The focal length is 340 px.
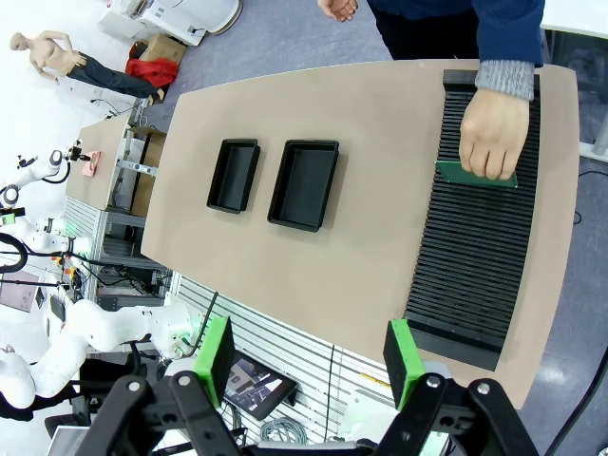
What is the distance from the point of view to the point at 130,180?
7.754 feet

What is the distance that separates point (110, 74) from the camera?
2.52 meters

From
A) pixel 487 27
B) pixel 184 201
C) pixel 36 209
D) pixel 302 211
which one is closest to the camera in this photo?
pixel 487 27

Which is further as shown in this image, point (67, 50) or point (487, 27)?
point (67, 50)

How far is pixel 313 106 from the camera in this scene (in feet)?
2.44

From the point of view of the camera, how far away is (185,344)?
1.08 meters

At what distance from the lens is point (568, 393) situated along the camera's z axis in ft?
3.14

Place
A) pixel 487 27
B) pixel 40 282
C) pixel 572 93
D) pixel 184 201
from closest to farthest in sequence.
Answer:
pixel 487 27, pixel 572 93, pixel 184 201, pixel 40 282

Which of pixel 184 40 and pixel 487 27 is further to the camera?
pixel 184 40

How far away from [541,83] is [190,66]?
3.02 m

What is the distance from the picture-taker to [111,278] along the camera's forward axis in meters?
2.29

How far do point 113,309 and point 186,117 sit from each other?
58.45 inches

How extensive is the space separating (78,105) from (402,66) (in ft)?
11.12

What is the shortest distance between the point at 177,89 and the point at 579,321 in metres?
3.36

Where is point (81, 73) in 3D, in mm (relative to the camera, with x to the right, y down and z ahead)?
(-1967, -1447, 2292)

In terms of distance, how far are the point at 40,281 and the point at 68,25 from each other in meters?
2.48

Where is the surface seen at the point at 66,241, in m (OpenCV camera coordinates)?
(-1.416, 0.026, 1.687)

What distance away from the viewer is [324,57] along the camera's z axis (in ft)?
6.04

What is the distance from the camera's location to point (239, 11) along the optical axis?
2416 millimetres

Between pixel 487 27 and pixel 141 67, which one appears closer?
pixel 487 27

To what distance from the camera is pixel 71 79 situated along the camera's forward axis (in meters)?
2.57

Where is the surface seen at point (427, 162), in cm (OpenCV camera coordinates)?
(22.2, -13.5, 57.7)

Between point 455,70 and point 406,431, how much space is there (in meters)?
0.61
